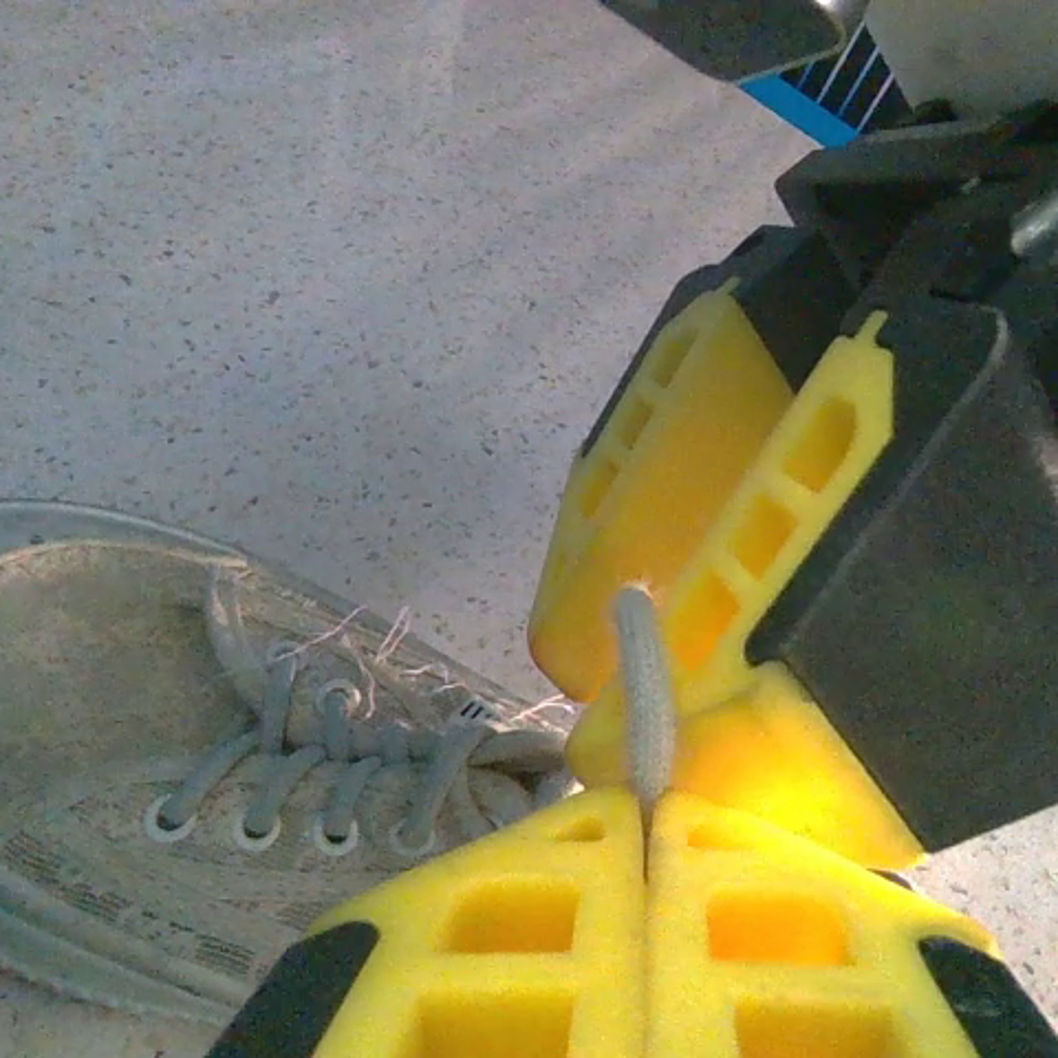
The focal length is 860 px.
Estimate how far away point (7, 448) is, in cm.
24.0
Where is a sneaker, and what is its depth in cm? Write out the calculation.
Location: (190, 750)
Edge pixels: (177, 1014), (266, 568)
Size in the image = √((266 − 177)² + (1014 − 568)²) = 455 px
Actual size ≈ 9.1 cm
Depth = focal length × actual size ÷ size in the image = 860 × 9.1 ÷ 455 = 17.2 cm
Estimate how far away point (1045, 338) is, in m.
0.089
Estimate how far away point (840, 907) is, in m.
0.068
